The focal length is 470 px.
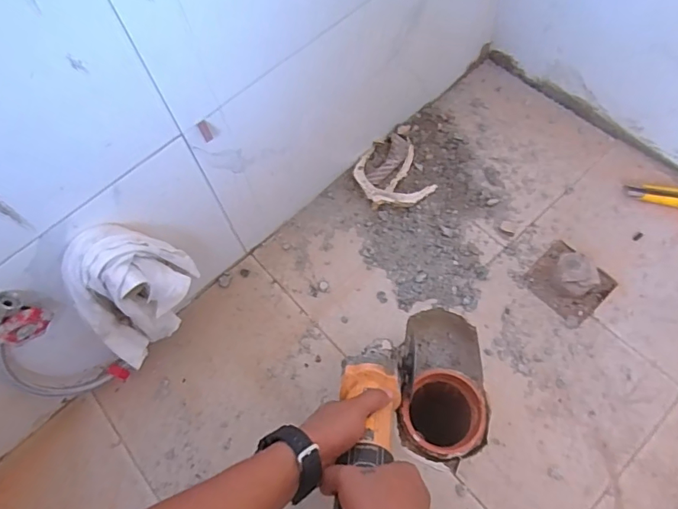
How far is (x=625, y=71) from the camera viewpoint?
772 millimetres

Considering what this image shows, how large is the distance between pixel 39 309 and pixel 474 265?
57.9 centimetres

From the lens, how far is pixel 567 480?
0.589m

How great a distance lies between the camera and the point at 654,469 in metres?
0.593

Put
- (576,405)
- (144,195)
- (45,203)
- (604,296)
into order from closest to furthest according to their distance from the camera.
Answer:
(45,203) < (144,195) < (576,405) < (604,296)

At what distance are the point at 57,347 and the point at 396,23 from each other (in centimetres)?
62.9

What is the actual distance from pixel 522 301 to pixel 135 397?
0.588 m

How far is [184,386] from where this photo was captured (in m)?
0.677

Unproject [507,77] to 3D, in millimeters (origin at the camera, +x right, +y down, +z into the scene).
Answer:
(334, -352, 936)

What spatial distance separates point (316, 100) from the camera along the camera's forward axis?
0.647 meters

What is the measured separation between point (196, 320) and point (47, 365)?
0.202 metres

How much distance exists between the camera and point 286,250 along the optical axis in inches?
30.33

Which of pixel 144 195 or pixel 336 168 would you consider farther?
pixel 336 168

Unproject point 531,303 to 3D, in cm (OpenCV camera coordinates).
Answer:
(28.9, 7.4, 70.7)

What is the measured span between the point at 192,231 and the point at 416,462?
42.8 cm

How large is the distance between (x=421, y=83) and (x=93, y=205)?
1.927 feet

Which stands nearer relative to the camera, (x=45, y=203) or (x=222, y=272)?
(x=45, y=203)

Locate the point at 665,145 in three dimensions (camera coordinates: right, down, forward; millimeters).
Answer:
(553, -184, 799)

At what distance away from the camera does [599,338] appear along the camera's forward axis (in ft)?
2.226

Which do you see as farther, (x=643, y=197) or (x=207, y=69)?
(x=643, y=197)

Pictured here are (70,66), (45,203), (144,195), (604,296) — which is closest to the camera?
(70,66)

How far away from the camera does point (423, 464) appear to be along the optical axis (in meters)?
0.610

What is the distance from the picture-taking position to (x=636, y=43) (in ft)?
2.419
